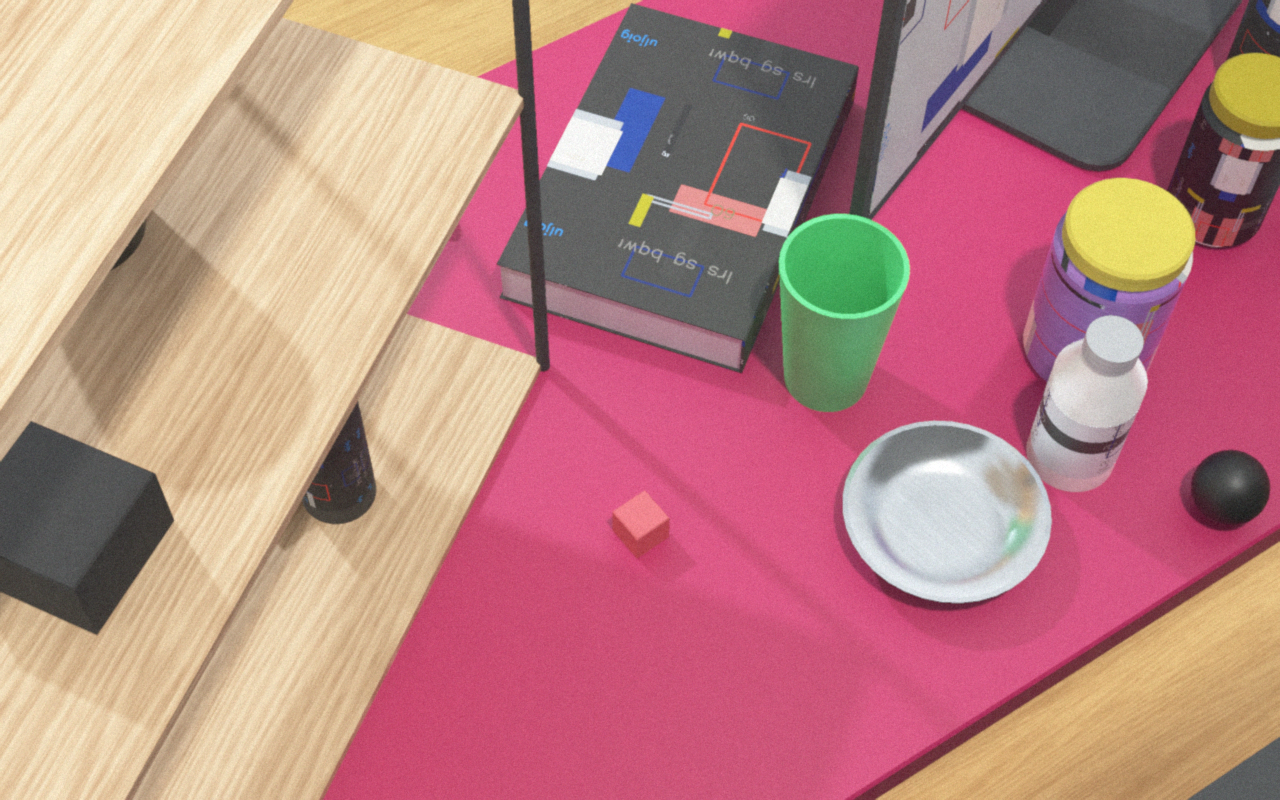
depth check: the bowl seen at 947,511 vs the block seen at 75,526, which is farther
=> bowl
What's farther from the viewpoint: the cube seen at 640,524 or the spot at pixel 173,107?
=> cube seen at 640,524
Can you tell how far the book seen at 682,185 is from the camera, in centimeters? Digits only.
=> 116.2
